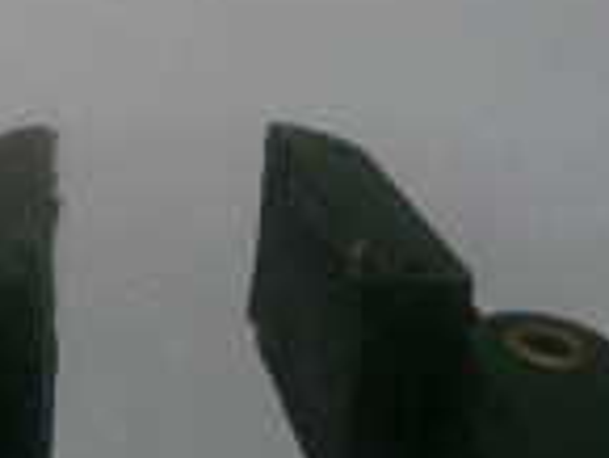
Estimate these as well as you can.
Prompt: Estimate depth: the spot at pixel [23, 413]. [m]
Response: 0.076 meters

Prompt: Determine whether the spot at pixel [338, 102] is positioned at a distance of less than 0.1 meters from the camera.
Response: nope

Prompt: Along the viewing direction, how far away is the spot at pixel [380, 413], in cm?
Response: 7.9 centimeters

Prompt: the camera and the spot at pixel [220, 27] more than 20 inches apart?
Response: nope

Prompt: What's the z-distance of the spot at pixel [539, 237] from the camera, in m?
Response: 0.219 meters

